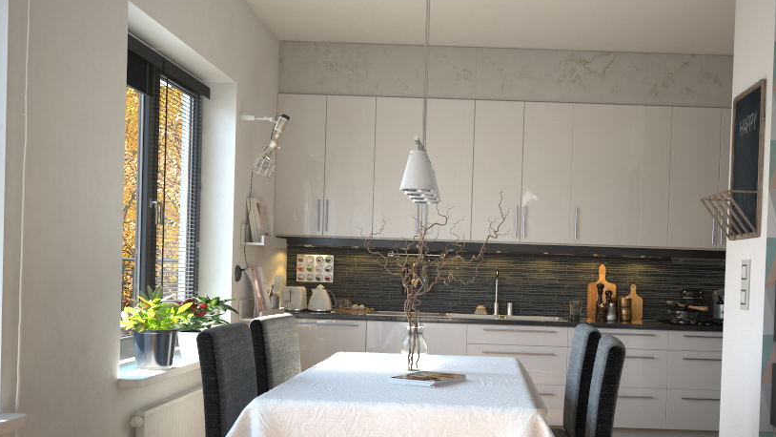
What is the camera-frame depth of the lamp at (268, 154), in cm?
517.6
